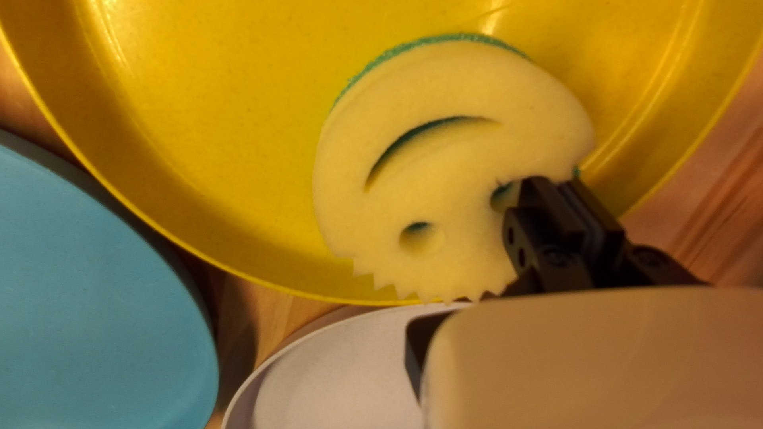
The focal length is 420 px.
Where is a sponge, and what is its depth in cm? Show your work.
Pixel: (454, 121)
Endpoints: (373, 277), (510, 48)
Apparent size = √((510 − 373)² + (277 − 48)²) = 267 px
Physical size ≈ 9.5 cm
Distance from the camera = focal length × physical size / apparent size = 420 × 9.5 / 267 = 14.9 cm
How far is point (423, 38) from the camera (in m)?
0.155
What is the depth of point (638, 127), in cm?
17.3
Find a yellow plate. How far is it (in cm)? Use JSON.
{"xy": [186, 88], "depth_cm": 16.4}
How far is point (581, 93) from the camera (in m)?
0.171
